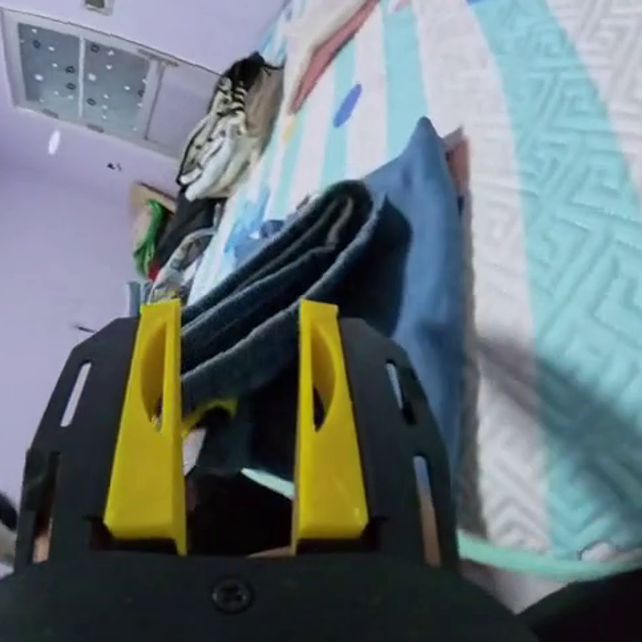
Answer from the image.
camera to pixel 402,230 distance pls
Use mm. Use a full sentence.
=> Relative to the camera, pixel 402,230 sits at a depth of 298mm.
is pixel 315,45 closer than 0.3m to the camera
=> No.
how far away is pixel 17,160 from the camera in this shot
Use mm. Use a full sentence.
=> From the viewpoint of this photo, pixel 17,160 is 2691mm away.
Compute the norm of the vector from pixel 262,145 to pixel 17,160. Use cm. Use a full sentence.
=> Taking depth into account, pixel 262,145 and pixel 17,160 are 345.9cm apart.
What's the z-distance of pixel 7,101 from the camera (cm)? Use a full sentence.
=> The estimated depth of pixel 7,101 from the camera is 197.2cm.
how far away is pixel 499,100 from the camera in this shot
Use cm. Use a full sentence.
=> The distance between the lens and pixel 499,100 is 26.0cm.
